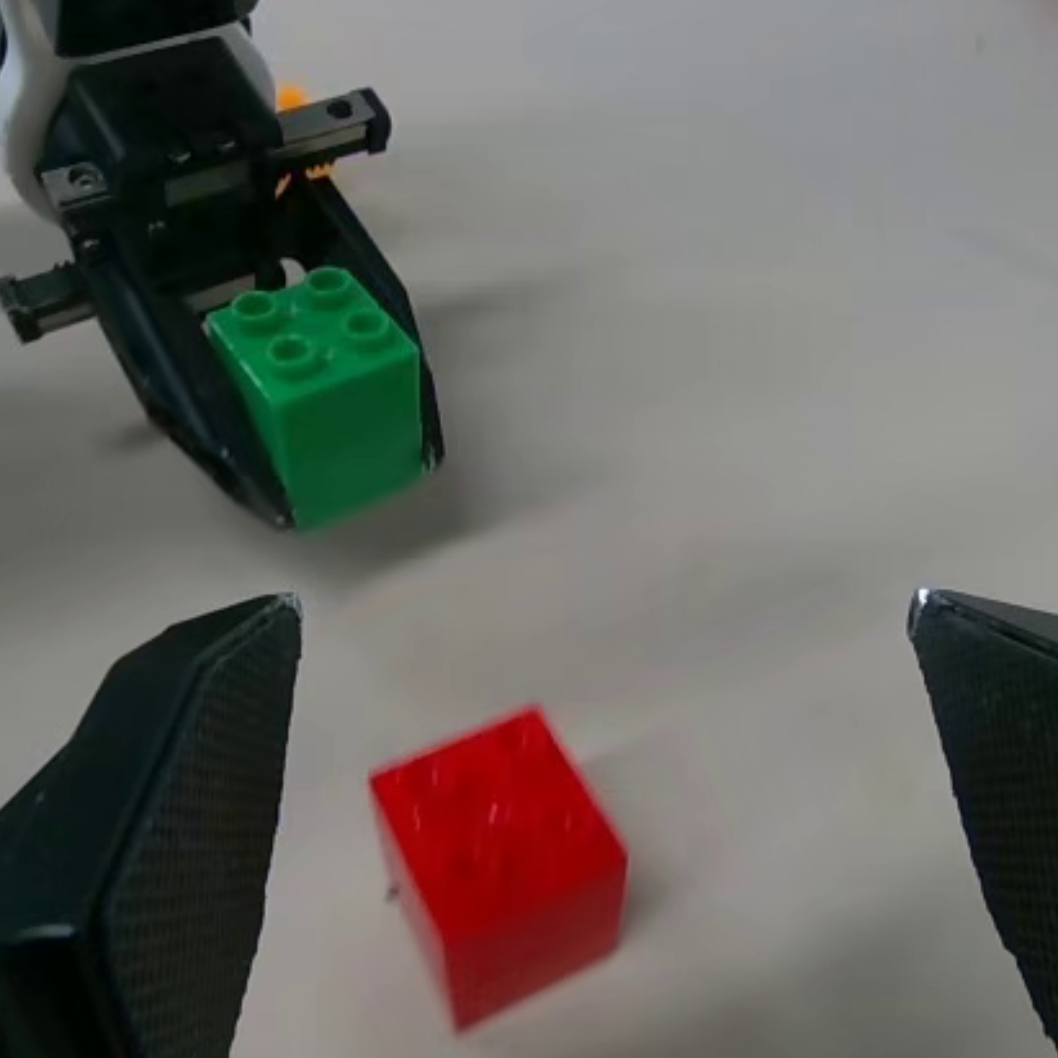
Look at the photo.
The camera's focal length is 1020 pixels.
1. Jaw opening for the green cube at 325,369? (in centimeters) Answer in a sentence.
To fit around the green cube at 325,369, the fingers should spread 3.4 centimetres.
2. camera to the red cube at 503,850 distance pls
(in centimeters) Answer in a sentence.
The camera sees the red cube at 503,850 at a depth of 14.8 centimetres.
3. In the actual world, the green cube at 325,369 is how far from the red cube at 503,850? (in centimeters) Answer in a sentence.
The distance of the green cube at 325,369 from the red cube at 503,850 is about 9.4 centimetres.
